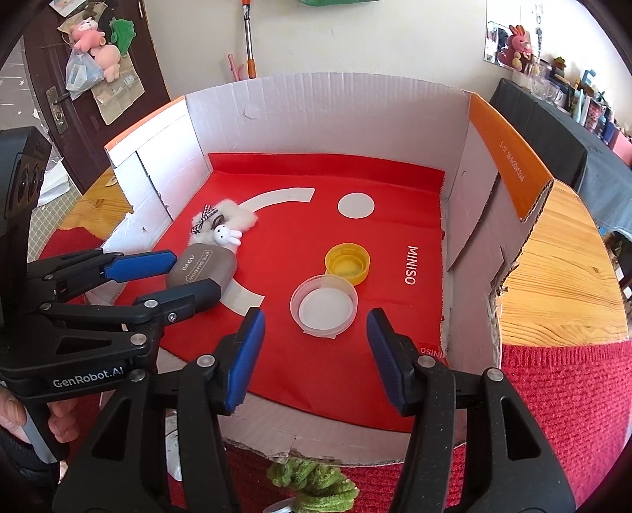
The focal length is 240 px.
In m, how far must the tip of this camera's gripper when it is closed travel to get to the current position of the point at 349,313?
0.027

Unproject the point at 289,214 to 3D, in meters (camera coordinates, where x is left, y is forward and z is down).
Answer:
(0.022, 0.214, -0.034)

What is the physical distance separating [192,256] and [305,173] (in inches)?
5.43

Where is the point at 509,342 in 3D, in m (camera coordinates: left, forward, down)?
(-0.141, 0.125, 0.065)

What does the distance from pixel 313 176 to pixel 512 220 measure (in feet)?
0.628

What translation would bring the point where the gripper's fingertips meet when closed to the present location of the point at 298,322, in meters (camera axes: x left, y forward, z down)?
(0.011, 0.017, 0.006)

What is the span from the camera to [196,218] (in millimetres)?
207

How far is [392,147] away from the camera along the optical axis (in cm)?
19.2

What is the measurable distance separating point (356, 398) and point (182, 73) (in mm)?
1653

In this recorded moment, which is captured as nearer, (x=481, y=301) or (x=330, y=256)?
(x=481, y=301)

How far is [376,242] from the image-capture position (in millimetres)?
184

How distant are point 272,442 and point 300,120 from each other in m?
0.234

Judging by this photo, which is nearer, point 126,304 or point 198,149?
point 126,304

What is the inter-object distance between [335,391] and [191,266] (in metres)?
0.128

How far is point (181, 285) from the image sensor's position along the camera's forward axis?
0.119 m

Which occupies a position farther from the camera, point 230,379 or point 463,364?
point 463,364

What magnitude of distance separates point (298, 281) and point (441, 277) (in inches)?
4.07

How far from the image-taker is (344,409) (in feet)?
0.363

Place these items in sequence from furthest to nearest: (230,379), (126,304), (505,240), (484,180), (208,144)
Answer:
(208,144) > (126,304) > (484,180) > (505,240) > (230,379)

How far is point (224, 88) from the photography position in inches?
7.36

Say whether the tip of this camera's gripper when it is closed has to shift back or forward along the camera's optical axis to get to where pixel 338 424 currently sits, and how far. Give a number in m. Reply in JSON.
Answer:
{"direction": "back", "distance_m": 0.026}

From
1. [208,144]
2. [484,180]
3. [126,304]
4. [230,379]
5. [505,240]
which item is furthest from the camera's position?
[208,144]

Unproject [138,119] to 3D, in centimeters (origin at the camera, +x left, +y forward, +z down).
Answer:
(102.7, 97.6, -78.2)

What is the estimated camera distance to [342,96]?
17.2 cm

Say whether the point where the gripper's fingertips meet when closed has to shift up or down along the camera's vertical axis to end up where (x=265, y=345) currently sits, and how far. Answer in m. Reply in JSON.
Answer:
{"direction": "down", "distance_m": 0.021}

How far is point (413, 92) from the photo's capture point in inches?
5.78

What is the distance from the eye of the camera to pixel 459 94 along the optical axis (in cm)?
13.0
